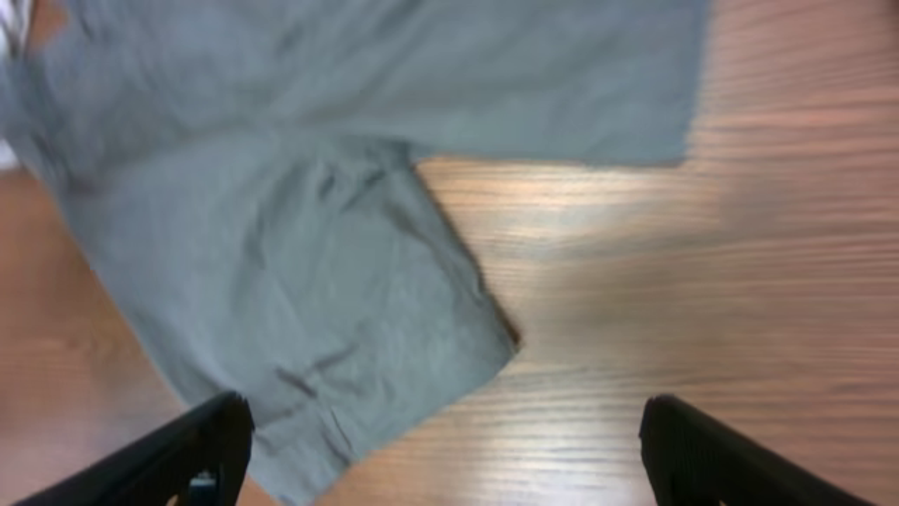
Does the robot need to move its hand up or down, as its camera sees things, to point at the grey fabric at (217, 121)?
Shift up.
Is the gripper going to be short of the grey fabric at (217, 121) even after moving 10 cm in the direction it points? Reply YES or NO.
YES
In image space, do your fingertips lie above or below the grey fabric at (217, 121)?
In the photo, the fingertips are below the grey fabric at (217, 121).
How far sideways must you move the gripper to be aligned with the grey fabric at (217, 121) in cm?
19.8 cm left, more or less.
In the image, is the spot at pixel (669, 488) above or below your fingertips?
In the image, the spot at pixel (669, 488) is below the fingertips.
